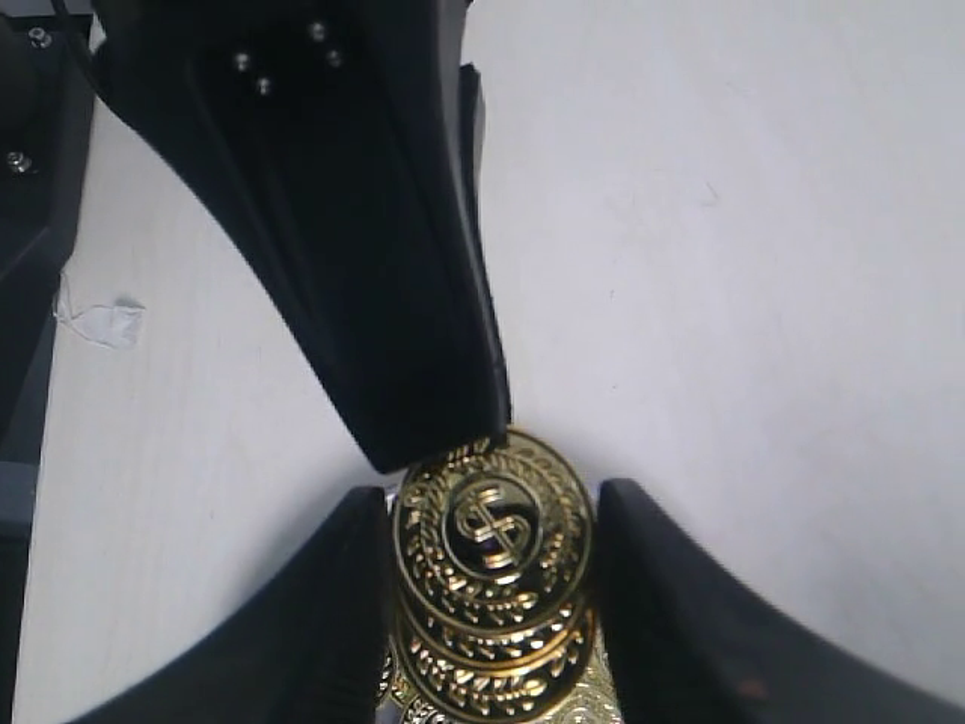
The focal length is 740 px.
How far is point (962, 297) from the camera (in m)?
0.362
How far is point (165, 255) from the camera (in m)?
0.348
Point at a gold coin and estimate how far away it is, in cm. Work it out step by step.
Pixel: (490, 527)
Opposite edges: (462, 455), (529, 628)
Span in pixels = √((529 - 462)² + (628 - 455)²) = 186 px
Actual span ≈ 2.8 cm
Distance from the camera = focal length × actual span / span in pixels = 740 × 2.8 / 186 = 11.1 cm
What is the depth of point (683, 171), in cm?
38.3
